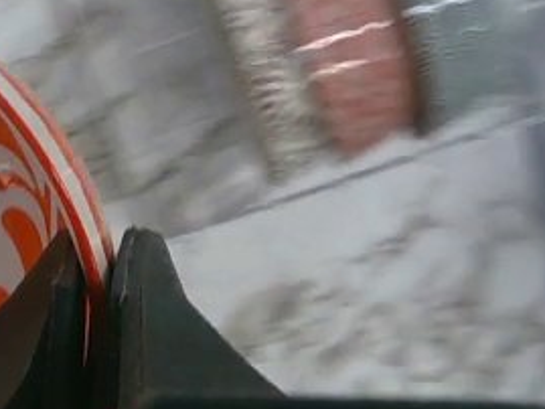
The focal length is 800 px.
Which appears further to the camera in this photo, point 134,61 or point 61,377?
point 134,61

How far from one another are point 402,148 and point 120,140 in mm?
249

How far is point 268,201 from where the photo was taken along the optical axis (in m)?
0.496

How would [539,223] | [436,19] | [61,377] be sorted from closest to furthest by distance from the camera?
[61,377] → [436,19] → [539,223]

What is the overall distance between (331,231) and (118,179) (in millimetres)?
173

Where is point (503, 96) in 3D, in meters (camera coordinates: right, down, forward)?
(0.100, -0.048, 0.367)

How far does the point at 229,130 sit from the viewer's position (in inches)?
18.70

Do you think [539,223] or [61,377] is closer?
[61,377]

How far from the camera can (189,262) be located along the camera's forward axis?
450 millimetres

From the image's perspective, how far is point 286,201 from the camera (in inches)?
20.00

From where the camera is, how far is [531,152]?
2.398ft

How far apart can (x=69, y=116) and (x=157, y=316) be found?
12.45 inches

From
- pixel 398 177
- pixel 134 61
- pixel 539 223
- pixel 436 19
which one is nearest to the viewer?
pixel 436 19

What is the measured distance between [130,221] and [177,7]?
0.128 meters

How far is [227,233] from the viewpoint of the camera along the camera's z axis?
18.55 inches

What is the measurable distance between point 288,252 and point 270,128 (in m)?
0.186

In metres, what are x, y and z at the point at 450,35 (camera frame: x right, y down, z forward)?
(0.070, -0.068, 0.328)

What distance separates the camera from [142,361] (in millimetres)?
85

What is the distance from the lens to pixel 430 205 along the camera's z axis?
61.8cm

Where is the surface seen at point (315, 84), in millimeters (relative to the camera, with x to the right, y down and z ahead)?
(16, -49, 325)

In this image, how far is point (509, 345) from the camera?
68.8cm

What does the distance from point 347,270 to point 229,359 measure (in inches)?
18.24
